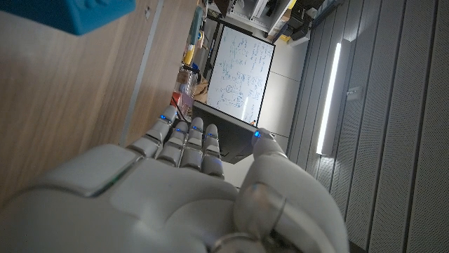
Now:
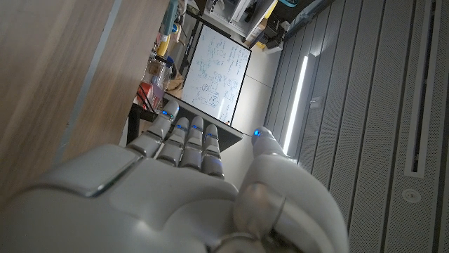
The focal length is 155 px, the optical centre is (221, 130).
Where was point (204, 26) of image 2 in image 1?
[225, 27]
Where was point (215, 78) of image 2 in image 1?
[238, 78]
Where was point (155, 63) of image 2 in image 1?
[183, 72]
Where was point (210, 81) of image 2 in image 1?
[234, 82]
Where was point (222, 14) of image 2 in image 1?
[242, 12]
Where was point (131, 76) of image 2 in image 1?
[165, 89]
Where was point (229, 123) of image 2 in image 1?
[254, 122]
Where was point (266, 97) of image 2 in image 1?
[294, 92]
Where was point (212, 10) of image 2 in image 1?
[232, 10]
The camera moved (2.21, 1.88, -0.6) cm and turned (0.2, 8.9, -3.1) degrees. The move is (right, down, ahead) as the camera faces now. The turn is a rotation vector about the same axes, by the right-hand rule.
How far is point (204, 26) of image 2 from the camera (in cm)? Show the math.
Match in image 1: (225, 27)
Lens distortion: small, but non-square pixels can throw off triangulation
Depth by eye ≈ 206.4 cm
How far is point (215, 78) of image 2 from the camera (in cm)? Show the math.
Match in image 1: (238, 78)
Lens distortion: small
Without the rotation = (238, 78) rotated by (-0.2, -8.9, 3.1) degrees = (217, 79)
Parallax in x = 217 - 215 = 2 px, too small to triangulate
Depth by eye ≈ 211.6 cm
